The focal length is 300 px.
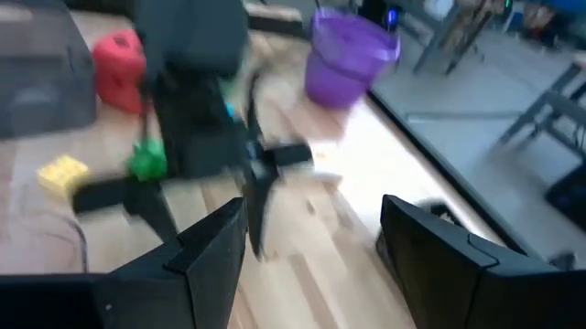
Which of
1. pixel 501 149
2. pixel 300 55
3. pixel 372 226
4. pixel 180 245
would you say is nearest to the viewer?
pixel 180 245

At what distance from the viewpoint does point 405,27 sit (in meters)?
3.334

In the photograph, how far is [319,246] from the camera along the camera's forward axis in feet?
1.142

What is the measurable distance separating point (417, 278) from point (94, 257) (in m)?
0.291

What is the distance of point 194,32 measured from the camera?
0.541 feet

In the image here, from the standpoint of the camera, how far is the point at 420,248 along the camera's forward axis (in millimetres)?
79

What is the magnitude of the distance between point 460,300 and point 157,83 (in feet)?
0.757

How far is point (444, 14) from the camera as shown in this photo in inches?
118.61

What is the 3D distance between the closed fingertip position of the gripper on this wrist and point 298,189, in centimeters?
29.3

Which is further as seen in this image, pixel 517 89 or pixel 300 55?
pixel 517 89

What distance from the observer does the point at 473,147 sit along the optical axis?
7.795 feet

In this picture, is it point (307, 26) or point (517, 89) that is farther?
point (517, 89)

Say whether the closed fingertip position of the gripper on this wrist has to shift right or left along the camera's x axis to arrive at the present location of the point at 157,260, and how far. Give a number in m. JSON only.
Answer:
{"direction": "left", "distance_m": 0.039}

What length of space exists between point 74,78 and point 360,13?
3.544 m

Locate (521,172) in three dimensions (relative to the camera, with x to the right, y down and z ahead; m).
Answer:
(1.795, 0.085, 2.303)

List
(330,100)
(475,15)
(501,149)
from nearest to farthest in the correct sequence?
(330,100), (501,149), (475,15)

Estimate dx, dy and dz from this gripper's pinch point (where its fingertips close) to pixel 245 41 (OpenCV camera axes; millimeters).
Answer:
(-38, -91, 71)

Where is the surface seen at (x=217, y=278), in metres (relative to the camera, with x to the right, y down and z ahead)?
(-0.018, 0.029, 0.075)

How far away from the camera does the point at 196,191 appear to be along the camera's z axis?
353mm

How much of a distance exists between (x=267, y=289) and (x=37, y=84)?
1.026 feet

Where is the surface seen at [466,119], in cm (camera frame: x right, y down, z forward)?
(160.5, -38.7, 271.4)

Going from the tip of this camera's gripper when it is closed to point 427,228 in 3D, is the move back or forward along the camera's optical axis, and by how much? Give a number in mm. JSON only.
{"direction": "back", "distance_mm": 31}

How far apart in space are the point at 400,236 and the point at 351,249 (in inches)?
11.12

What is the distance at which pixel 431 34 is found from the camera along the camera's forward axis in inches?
124.11

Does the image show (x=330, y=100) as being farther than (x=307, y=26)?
No

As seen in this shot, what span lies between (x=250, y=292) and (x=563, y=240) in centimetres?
237.9

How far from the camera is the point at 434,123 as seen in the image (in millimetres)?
2461
